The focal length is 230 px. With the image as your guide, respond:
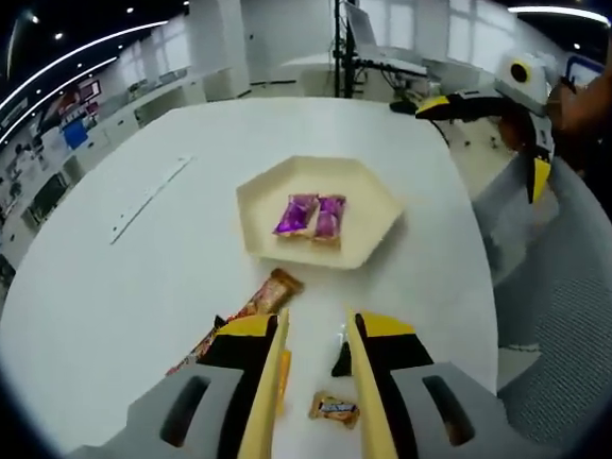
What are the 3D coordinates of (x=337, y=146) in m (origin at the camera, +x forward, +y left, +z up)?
(0.434, -0.064, 0.170)

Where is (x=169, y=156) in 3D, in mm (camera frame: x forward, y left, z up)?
(487, 360, 185)

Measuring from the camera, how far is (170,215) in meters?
0.328

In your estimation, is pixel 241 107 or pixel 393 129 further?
pixel 241 107

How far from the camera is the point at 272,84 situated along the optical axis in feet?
13.474

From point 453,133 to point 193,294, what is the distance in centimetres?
300.0

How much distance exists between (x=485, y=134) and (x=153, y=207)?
362.1 cm

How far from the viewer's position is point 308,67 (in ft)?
5.586

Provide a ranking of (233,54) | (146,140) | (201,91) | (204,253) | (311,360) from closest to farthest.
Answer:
(311,360)
(204,253)
(146,140)
(201,91)
(233,54)

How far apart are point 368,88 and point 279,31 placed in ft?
8.818

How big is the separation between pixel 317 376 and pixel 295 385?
21 mm

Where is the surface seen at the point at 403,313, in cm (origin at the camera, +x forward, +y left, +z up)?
(20.1, -9.7, -8.7)

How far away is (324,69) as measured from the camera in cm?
169.9

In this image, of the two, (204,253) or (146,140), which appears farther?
(146,140)

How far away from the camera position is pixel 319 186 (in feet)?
1.111

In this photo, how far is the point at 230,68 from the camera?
3041 millimetres

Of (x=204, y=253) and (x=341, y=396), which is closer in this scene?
(x=341, y=396)

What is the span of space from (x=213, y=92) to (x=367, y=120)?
411.3cm

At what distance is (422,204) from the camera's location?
30.3 centimetres

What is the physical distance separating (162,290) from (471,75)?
315.2 centimetres

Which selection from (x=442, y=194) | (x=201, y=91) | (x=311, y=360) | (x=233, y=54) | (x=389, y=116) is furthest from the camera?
(x=233, y=54)

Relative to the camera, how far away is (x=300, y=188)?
339 mm

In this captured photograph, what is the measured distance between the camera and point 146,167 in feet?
1.534
